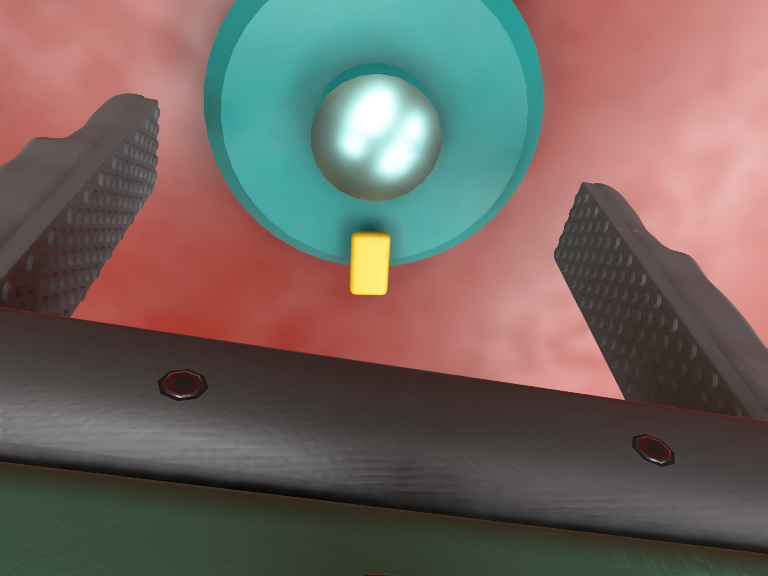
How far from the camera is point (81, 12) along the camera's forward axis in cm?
20.6

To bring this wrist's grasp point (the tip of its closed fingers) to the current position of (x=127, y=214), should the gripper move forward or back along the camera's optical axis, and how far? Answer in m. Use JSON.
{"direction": "back", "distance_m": 0.028}

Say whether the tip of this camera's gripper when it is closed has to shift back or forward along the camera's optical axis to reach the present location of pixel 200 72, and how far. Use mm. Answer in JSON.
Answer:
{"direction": "forward", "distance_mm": 32}

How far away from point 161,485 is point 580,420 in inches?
1.77

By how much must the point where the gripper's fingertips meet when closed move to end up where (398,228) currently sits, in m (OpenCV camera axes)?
(0.008, 0.009, 0.032)

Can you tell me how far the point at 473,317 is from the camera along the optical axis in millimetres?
268

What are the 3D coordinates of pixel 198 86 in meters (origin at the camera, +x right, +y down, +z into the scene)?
(-0.059, -0.064, 0.218)

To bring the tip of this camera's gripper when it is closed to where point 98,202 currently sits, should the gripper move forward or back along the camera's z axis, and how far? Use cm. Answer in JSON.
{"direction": "back", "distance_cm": 4.9}

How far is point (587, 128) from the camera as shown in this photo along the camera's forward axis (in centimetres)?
23.0

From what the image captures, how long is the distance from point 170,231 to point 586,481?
0.670ft

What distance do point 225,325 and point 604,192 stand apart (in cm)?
15.3

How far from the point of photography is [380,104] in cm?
17.8

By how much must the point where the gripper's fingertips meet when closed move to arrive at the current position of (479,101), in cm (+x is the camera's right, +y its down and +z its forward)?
(3.1, -2.5, 1.2)

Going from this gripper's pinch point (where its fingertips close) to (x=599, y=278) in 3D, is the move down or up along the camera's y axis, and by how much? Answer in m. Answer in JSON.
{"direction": "down", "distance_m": 0.026}

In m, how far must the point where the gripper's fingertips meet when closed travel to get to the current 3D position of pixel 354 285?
0.043

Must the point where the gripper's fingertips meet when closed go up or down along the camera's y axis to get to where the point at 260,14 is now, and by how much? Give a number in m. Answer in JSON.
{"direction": "up", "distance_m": 0.044}

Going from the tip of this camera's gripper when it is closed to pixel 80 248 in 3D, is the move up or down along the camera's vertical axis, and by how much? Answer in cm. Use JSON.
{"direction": "down", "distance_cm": 2.1}

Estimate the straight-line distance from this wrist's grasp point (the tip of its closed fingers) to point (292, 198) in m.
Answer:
0.035

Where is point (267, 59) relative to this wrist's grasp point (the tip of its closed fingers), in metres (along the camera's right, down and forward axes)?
(-0.028, -0.034, 0.004)

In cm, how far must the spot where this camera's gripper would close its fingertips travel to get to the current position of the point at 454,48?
4.4
